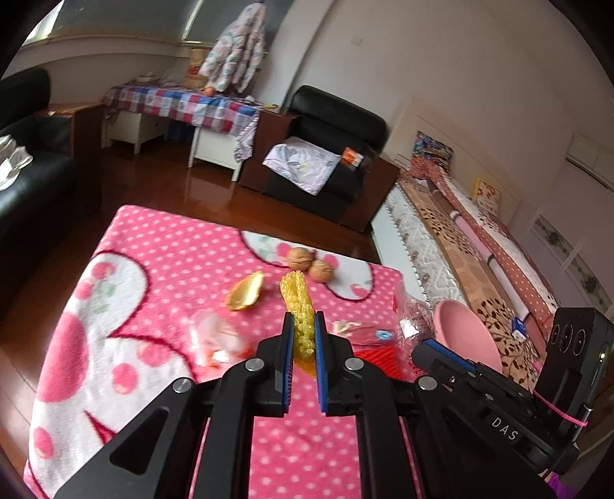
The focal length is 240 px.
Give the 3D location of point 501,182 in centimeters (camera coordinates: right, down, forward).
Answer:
(205.5, -81.2, 173.9)

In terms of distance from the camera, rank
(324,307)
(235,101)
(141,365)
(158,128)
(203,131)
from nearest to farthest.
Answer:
(141,365) → (324,307) → (235,101) → (203,131) → (158,128)

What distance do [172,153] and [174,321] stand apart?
1.83 meters

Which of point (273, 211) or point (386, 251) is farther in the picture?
point (273, 211)

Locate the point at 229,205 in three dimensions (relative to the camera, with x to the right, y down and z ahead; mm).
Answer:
(-442, -319, 1314)

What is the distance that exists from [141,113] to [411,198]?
1.87m

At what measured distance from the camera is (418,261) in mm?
957

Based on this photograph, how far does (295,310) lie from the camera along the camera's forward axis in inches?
4.80

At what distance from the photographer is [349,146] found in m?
1.61

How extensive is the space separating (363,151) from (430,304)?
4.151 ft

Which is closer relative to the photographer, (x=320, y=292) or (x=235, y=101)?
(x=320, y=292)

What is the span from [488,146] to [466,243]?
1632 mm

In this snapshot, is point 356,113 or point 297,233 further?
point 356,113

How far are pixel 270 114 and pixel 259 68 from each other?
78.7 centimetres

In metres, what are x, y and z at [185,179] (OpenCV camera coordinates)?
(-0.780, -0.530, 1.346)

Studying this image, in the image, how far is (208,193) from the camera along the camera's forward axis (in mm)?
1326

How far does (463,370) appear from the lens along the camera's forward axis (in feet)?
0.41

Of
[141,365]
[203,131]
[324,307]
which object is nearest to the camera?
[141,365]

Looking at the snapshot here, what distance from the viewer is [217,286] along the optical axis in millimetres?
283

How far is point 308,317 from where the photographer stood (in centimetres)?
11.8

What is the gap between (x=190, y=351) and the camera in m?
0.21

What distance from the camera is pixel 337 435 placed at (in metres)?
0.20

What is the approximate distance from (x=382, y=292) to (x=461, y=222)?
0.99 metres
